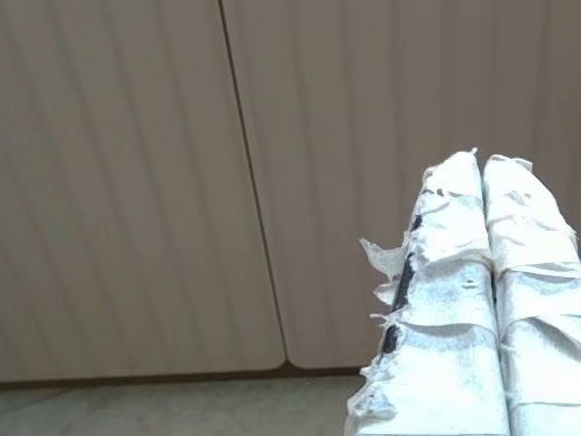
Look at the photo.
Pixel (x=42, y=337) is how far from the camera in metres? Number only. -> 0.942
Pixel (x=207, y=83): more than 1 m from the lens or not? Write 1 for yes and 0 for no. -> 0
Please tell me the depth of pixel (x=354, y=182) as seen from the camera. (in metres) Number only. -> 0.758
